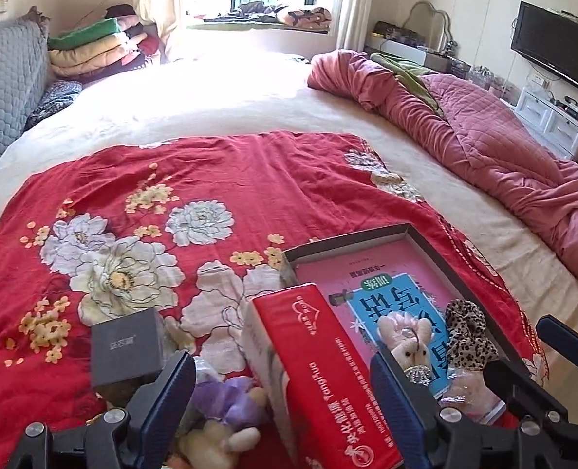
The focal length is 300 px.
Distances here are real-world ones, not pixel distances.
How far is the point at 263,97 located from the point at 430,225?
2.460 feet

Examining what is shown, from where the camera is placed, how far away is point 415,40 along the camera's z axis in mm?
2582

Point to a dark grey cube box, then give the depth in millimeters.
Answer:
(127,350), 223 millimeters

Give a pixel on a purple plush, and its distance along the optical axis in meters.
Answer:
[230,396], 0.219 meters

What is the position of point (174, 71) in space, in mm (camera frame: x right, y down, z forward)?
(-563, -841, 1270)

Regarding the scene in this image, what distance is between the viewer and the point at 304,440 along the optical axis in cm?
17.6

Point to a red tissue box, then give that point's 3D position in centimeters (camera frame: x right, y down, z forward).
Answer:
(327, 384), at (2.9, 10.9, 19.8)

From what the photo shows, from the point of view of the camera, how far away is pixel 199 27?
2194 mm

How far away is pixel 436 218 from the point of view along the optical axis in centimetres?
50.3

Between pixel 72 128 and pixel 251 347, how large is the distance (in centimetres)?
94.3

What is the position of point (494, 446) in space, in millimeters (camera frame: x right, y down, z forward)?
(63, 60, 56)

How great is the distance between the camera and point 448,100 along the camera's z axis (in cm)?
90.0

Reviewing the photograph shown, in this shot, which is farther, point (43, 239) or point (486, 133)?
point (486, 133)

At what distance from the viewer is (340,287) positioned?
1.226 ft

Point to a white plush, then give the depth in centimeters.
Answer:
(215, 445), 19.8 centimeters

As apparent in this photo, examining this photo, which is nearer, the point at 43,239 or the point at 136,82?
the point at 43,239

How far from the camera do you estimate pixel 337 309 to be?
13.75 inches

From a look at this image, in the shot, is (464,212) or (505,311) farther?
(464,212)

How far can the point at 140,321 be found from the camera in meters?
0.248

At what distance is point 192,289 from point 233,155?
348 mm

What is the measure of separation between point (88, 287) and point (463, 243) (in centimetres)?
58.7
